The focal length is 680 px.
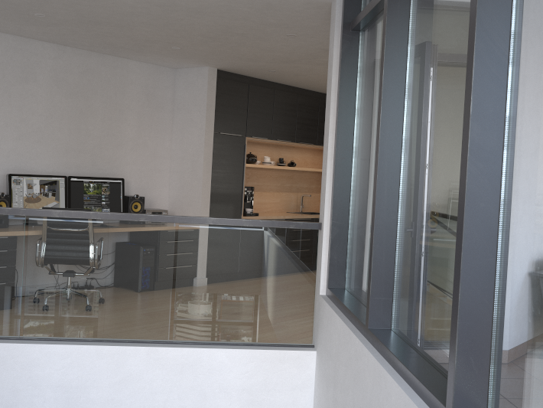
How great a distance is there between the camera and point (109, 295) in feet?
15.6

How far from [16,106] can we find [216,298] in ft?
11.8

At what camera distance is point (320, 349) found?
463cm

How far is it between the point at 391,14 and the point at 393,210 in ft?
3.28

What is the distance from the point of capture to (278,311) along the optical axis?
4869 mm

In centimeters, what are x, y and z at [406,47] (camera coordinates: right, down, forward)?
(69, -81, 345)

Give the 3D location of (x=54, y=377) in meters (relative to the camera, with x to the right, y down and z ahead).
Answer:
(-1.46, 1.17, 4.65)

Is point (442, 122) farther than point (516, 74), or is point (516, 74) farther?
point (442, 122)

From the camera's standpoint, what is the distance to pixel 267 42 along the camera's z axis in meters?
6.55

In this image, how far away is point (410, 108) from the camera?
132 inches

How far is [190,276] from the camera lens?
4.80 meters

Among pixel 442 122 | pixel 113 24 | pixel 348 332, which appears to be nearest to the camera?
pixel 442 122

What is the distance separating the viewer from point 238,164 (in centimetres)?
882

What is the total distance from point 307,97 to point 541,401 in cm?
820

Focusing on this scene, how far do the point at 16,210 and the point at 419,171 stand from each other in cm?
285

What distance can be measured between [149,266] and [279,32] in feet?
8.29

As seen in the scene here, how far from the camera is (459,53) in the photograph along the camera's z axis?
2.71 metres

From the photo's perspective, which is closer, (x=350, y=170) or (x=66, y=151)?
(x=350, y=170)

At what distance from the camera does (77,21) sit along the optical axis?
20.1 feet

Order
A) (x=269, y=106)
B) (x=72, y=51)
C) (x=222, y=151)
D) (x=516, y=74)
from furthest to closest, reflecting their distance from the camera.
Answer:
(x=269, y=106)
(x=222, y=151)
(x=72, y=51)
(x=516, y=74)

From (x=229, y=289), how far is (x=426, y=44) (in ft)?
7.83

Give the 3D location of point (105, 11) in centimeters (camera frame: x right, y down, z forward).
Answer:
(-139, -160, 567)
